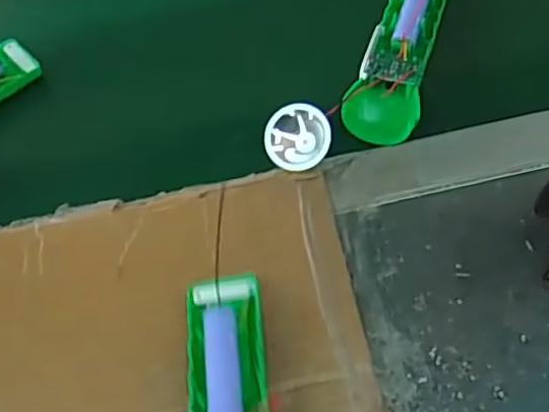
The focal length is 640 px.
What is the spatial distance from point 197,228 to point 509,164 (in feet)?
0.679

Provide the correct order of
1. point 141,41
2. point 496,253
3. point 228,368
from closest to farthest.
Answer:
point 228,368, point 496,253, point 141,41

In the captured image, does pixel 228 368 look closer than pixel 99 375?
Yes

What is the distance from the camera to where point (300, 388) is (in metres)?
0.363

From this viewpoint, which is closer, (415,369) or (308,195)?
(415,369)

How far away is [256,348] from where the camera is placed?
13.78 inches

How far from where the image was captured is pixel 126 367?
1.287ft

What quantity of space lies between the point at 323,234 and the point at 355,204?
30 millimetres

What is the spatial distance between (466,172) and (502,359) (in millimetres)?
118

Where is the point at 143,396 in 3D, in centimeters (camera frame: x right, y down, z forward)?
(-7.7, 11.2, 38.5)

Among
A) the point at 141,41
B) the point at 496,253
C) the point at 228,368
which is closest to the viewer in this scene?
the point at 228,368

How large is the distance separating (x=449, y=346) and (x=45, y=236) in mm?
262

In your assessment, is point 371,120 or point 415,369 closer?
point 415,369

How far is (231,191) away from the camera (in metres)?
0.423

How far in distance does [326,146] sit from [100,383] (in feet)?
0.658

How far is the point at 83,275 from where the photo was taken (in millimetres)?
415

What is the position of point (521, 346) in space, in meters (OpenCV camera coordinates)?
(0.142, 0.081, 0.366)

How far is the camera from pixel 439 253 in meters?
0.394

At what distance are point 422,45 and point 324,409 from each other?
24.9 centimetres

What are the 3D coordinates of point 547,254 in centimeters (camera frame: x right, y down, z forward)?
(16.4, 2.9, 38.0)

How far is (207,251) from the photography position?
16.18 inches

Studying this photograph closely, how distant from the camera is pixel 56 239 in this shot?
42.1cm

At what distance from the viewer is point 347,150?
1.413 ft
